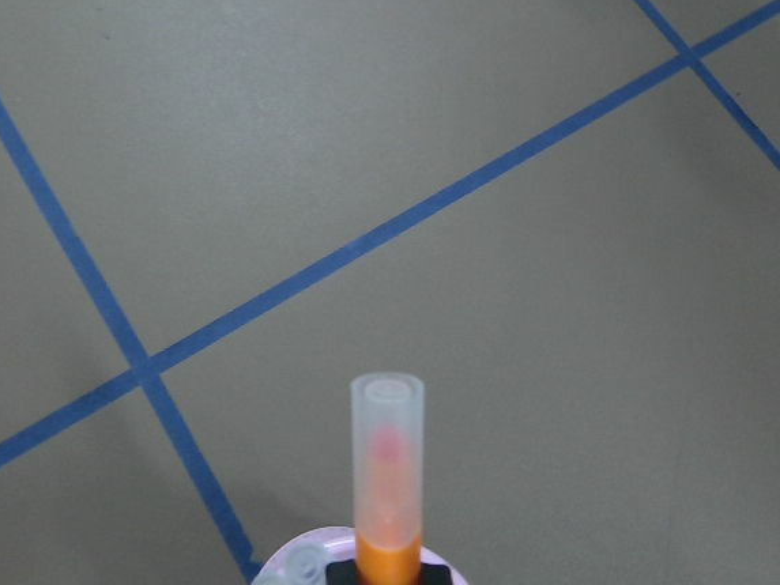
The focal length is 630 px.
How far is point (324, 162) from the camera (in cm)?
36.4
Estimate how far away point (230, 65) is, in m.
0.38
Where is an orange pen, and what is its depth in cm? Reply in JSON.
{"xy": [385, 397], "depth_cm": 14.4}
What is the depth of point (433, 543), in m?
0.31
